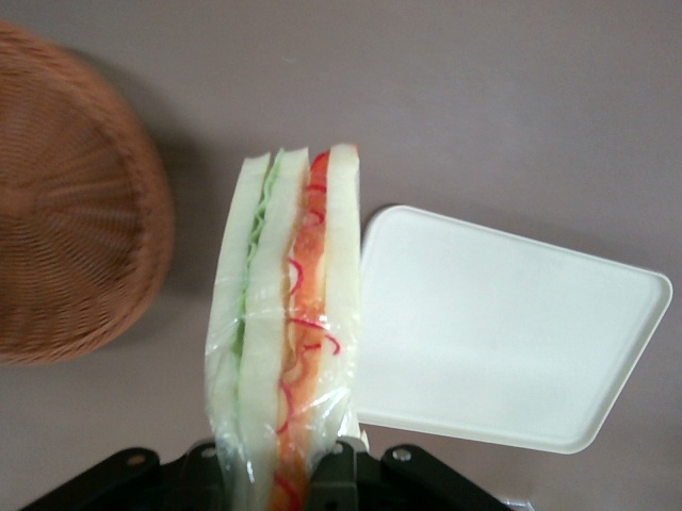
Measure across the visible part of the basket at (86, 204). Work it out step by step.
Real span ≈ 25.3 cm
Edges: (86, 67), (86, 352)
Span in the image = 352 - 67 = 285 px
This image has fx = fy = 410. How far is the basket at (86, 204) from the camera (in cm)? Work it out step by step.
Depth = focal length · real span / span in the image = 410 · 25.3 / 285 = 36.4 cm
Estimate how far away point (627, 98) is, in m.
0.414
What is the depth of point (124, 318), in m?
0.385
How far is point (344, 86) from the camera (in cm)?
38.8
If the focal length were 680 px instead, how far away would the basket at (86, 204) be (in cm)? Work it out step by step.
Depth = focal length · real span / span in the image = 680 · 25.3 / 285 = 60.4 cm
